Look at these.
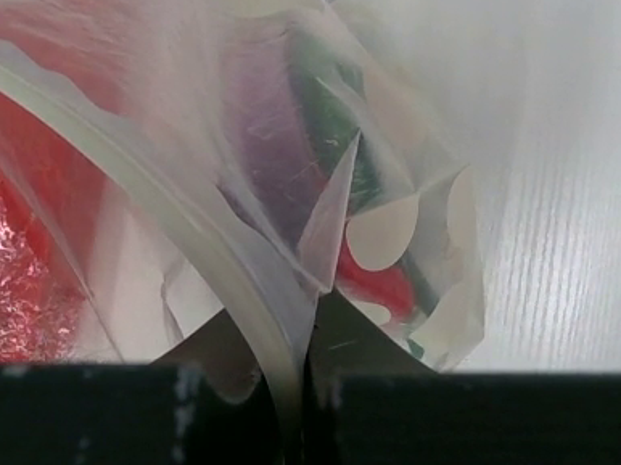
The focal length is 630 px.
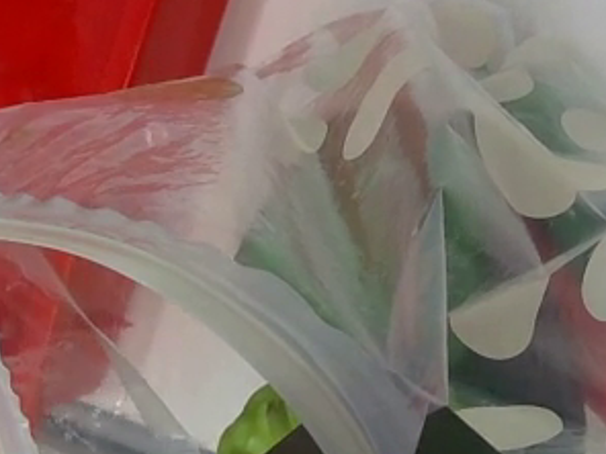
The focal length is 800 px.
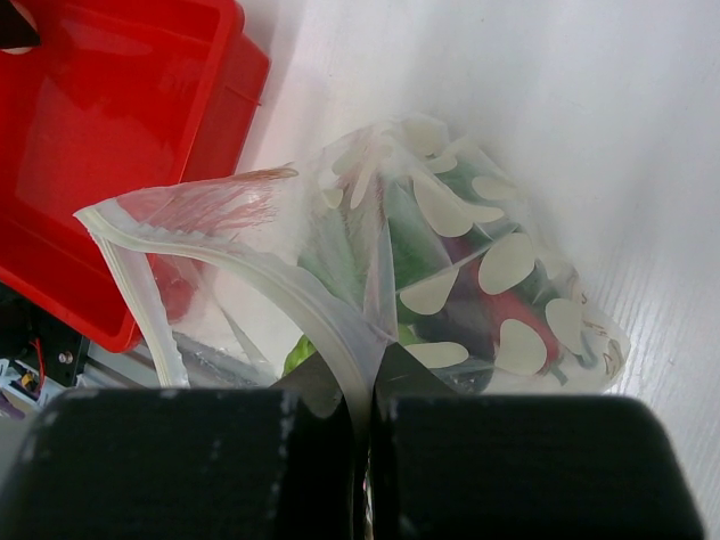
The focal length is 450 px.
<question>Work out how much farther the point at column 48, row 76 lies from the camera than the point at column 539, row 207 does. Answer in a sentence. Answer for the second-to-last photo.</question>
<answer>Depth difference is 117 mm.</answer>
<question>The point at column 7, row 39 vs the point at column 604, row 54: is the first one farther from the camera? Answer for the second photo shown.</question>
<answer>yes</answer>
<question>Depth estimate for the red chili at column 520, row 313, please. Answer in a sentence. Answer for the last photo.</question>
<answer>It's roughly 270 mm from the lens.</answer>
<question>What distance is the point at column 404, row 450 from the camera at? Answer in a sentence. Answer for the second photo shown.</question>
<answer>Its depth is about 96 mm.</answer>
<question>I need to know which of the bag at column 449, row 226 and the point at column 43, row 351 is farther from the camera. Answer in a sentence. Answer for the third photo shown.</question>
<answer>I'd go with the point at column 43, row 351.</answer>
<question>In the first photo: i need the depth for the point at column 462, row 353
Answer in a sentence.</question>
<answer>It's 339 mm away.</answer>
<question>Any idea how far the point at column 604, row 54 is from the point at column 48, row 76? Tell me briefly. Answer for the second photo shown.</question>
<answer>About 239 mm, straight-line.</answer>
